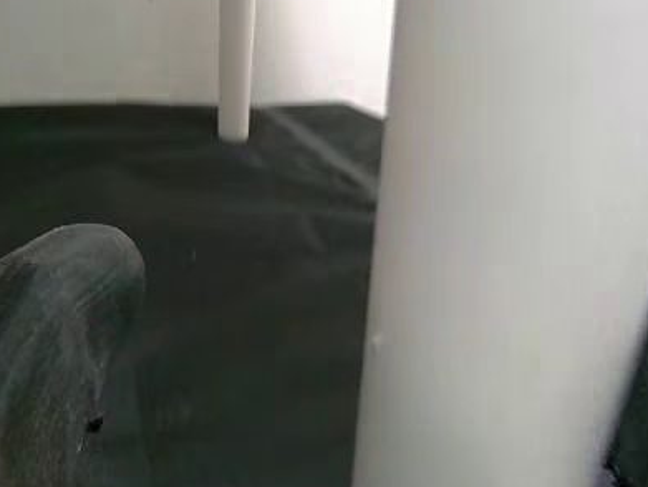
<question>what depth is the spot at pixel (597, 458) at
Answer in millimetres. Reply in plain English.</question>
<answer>The camera sees the spot at pixel (597, 458) at a depth of 82 mm.</answer>
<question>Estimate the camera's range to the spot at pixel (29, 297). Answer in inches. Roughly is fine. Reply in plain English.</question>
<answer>The z-distance from the camera to the spot at pixel (29, 297) is 3 in.</answer>
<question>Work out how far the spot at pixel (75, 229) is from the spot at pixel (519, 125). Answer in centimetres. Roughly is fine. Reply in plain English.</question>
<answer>Taking depth into account, the spot at pixel (75, 229) and the spot at pixel (519, 125) are 6 cm apart.</answer>
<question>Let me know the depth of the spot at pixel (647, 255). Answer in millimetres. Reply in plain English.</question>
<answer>From the viewpoint of this photo, the spot at pixel (647, 255) is 73 mm away.</answer>
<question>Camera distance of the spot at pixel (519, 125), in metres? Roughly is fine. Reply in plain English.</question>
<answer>The camera is separated from the spot at pixel (519, 125) by 0.07 m.</answer>
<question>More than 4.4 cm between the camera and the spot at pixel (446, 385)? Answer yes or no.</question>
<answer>Yes</answer>
